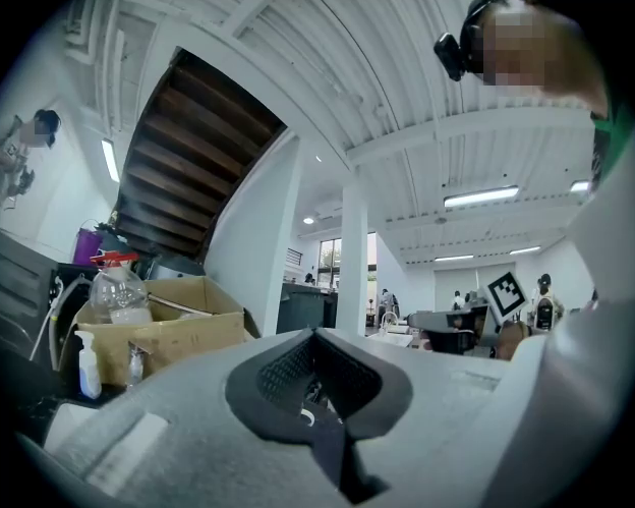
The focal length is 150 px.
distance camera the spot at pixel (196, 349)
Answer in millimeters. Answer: Looks like 366 mm.
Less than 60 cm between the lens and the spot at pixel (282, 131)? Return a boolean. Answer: false
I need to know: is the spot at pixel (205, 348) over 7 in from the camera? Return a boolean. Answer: true
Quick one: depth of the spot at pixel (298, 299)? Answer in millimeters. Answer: Around 1153 mm.
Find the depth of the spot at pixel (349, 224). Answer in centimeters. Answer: The camera is 172.5 cm from the spot at pixel (349, 224).
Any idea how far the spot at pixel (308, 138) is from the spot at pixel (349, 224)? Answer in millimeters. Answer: I get 1005 mm.
